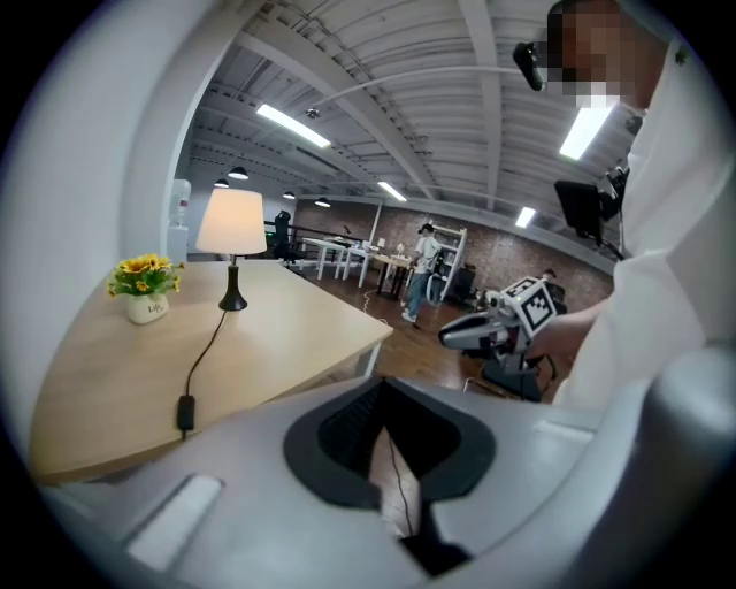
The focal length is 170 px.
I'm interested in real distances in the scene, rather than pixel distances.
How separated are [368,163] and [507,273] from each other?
4650 millimetres

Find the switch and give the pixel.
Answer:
(185, 413)

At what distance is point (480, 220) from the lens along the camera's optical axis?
4.062 m

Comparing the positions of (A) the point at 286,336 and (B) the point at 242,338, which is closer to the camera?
(B) the point at 242,338

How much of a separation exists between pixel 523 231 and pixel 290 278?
5.458 m

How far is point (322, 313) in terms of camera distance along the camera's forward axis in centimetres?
63.9

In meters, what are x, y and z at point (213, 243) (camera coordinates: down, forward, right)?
(-0.132, 0.356, -0.420)

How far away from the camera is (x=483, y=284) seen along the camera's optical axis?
4303 millimetres

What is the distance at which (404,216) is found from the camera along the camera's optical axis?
15.961 feet

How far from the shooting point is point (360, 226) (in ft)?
16.050

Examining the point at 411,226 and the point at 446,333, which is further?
the point at 411,226

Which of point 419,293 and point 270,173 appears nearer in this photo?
point 419,293

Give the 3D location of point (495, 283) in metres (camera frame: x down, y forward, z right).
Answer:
(-0.262, 4.162, 3.372)

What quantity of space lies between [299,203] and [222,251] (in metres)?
5.792

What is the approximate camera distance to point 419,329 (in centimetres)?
251.6

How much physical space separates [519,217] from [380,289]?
10.885ft

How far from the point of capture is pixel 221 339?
349 millimetres

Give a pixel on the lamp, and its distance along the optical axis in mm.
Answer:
(231,222), 375 mm

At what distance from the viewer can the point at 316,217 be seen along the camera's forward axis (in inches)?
197.98
